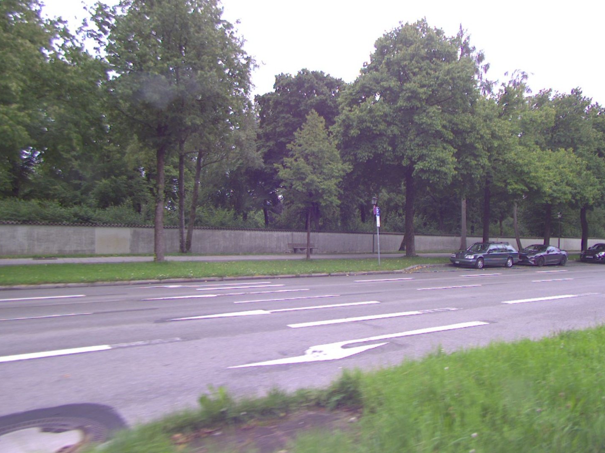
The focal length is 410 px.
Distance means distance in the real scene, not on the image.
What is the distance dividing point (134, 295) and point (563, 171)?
2746cm

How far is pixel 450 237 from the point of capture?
1761 inches

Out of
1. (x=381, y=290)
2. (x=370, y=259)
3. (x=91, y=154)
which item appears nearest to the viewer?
(x=381, y=290)

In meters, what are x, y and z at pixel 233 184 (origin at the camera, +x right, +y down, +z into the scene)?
(-6.20, -3.65, 37.38)

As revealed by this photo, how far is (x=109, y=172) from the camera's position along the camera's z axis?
3830cm

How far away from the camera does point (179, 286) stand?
1201 centimetres

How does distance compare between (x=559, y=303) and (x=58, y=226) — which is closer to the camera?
(x=559, y=303)

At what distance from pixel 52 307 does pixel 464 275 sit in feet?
45.4

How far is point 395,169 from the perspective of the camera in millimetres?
26324

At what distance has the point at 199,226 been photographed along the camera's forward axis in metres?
29.9

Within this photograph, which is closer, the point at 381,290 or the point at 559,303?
the point at 559,303

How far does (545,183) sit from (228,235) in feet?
71.5

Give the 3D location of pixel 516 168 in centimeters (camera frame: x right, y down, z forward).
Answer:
(1378, -361, 2665)

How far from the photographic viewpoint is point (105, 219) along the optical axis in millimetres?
27305

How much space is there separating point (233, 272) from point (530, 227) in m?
52.9

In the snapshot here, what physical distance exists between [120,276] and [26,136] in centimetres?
529

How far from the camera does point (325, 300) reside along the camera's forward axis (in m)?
9.16

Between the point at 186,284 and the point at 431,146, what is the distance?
15175mm

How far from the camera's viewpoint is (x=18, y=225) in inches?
955

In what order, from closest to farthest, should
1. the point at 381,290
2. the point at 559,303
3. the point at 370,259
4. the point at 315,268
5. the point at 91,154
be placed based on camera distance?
the point at 559,303 → the point at 381,290 → the point at 91,154 → the point at 315,268 → the point at 370,259

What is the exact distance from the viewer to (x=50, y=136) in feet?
50.2

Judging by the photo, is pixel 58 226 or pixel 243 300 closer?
pixel 243 300

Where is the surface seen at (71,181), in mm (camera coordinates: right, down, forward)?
(-24401, -4565, 43758)
